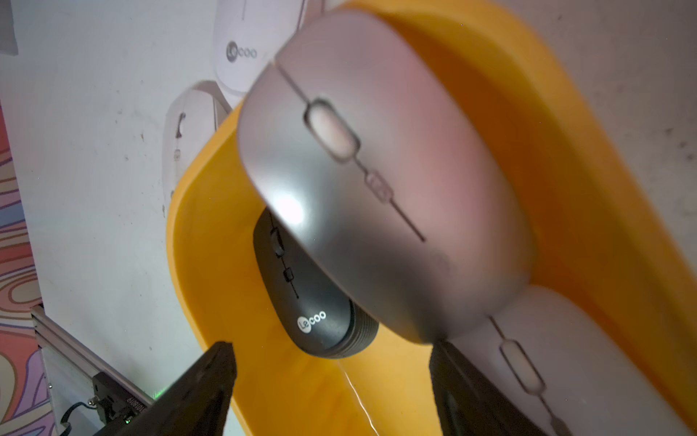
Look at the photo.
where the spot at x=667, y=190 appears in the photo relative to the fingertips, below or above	above
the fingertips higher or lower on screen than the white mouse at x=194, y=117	lower
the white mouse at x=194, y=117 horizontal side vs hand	left
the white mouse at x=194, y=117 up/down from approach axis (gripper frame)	2.8 inches up
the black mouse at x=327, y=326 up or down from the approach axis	down
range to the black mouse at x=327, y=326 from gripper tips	1.7 inches
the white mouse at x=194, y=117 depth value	6.5 inches
